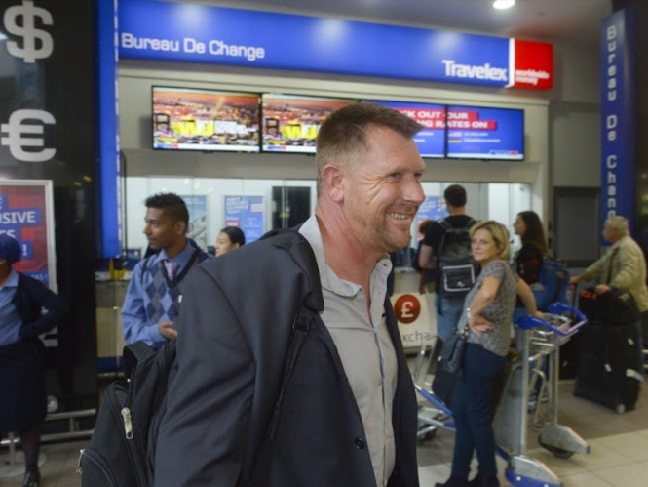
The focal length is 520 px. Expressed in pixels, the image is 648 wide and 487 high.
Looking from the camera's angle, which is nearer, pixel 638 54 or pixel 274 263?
pixel 274 263

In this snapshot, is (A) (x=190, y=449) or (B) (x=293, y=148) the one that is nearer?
(A) (x=190, y=449)

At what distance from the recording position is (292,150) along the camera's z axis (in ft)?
21.0

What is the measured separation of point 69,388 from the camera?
4.26 metres

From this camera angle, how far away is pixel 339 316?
1.20m

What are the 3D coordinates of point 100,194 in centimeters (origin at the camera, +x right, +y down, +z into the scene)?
(-180, -39, 421)

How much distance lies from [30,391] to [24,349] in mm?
277

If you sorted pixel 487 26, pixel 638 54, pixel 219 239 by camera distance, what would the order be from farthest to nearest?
1. pixel 487 26
2. pixel 638 54
3. pixel 219 239

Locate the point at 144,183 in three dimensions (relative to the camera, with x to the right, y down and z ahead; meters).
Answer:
(-2.16, -0.72, 6.28)

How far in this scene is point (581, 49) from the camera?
26.7 ft

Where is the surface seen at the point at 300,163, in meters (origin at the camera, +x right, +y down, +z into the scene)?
(-0.30, -1.03, 6.73)

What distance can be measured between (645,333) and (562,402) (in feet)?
6.63

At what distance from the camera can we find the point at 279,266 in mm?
1031

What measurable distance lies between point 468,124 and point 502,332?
472 cm

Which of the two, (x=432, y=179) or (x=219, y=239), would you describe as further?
(x=432, y=179)

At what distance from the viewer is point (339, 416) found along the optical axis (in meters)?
1.04

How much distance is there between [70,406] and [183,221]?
234 centimetres

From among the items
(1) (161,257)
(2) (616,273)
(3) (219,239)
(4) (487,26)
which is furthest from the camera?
(4) (487,26)

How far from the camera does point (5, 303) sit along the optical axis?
3.39 metres

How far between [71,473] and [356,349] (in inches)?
134

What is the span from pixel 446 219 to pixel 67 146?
317cm

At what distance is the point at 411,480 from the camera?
1.30 metres

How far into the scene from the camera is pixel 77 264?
4.20m
